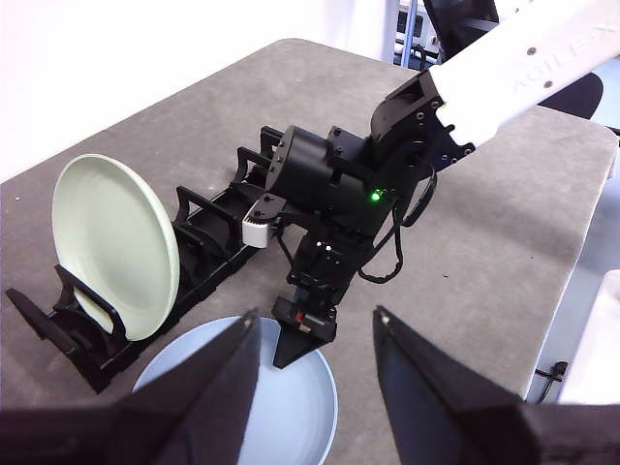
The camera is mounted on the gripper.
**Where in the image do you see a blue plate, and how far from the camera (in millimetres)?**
[276, 418], 433mm

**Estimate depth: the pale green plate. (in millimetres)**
485mm

